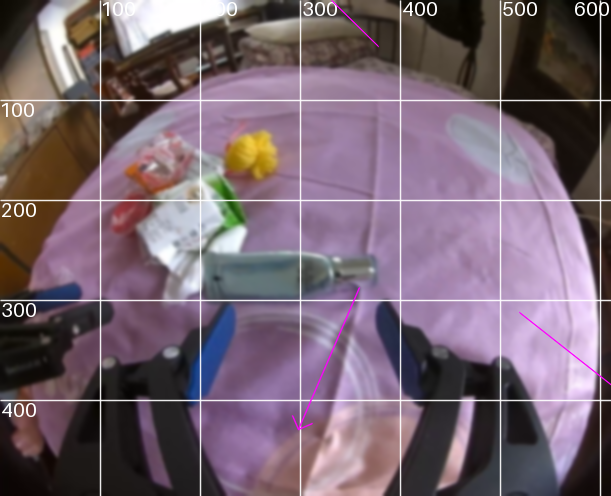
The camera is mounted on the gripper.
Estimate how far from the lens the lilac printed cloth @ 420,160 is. 22.1 cm.
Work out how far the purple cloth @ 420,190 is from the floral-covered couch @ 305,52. 124.5 cm.
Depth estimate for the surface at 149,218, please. 12.4 cm.
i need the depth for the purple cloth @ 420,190 19.9 cm.
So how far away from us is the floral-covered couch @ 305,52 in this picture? 95.8 cm.
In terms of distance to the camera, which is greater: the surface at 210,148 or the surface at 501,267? The surface at 210,148.
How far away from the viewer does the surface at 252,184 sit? 22.1 cm.
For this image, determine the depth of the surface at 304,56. 96.4 cm.
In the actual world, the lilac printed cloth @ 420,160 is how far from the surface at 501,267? 13.9 cm.
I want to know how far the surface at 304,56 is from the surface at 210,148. 112.9 cm.
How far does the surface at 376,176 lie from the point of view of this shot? 21.1 cm.
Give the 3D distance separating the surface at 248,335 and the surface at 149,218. 10.0 cm.
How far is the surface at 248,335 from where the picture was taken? 14.5 cm.
